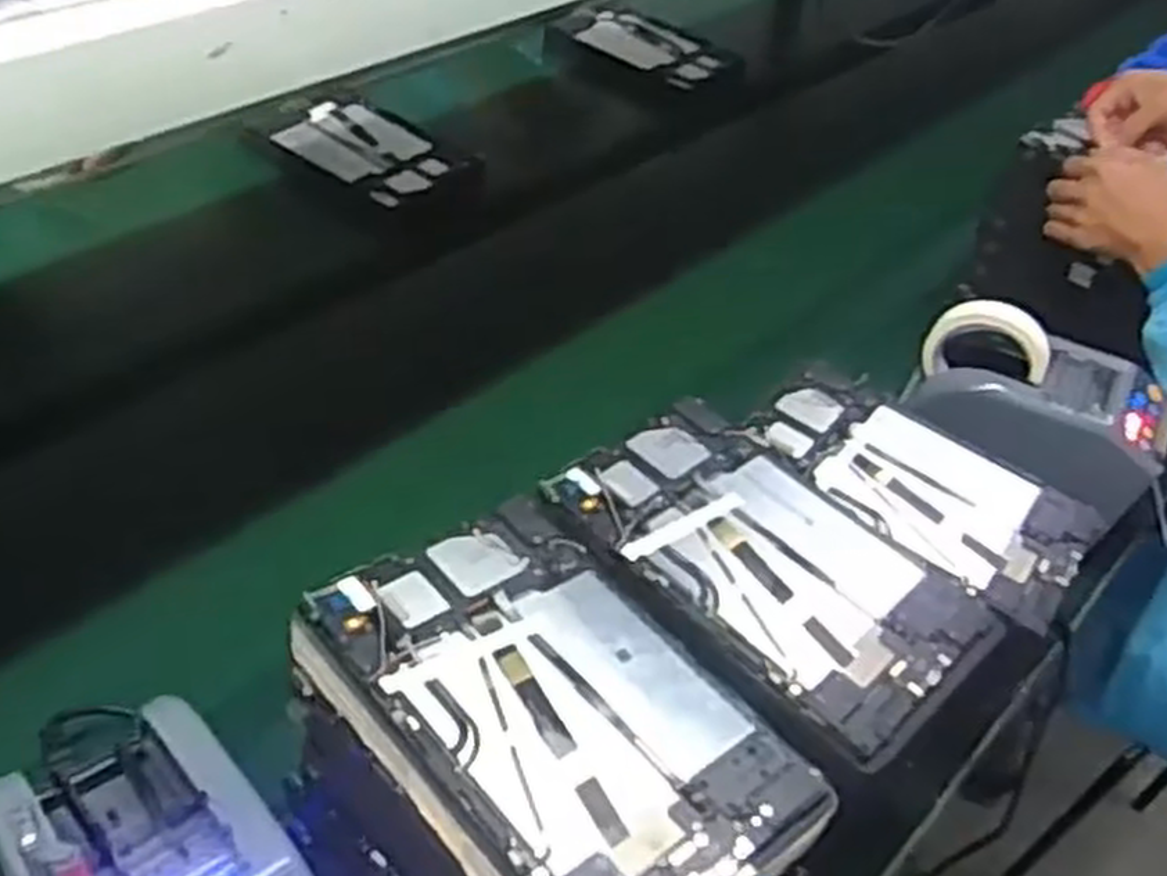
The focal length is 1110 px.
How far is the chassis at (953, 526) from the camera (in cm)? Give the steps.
Endpoints: (759, 414), (1074, 583)
True size ≈ 25.1 cm
Apparent size = √((1074 - 759)² + (583 - 414)²) = 357 px
Distance = focal length × true size / apparent size = 1110 × 25.1 / 357 = 78.0 cm
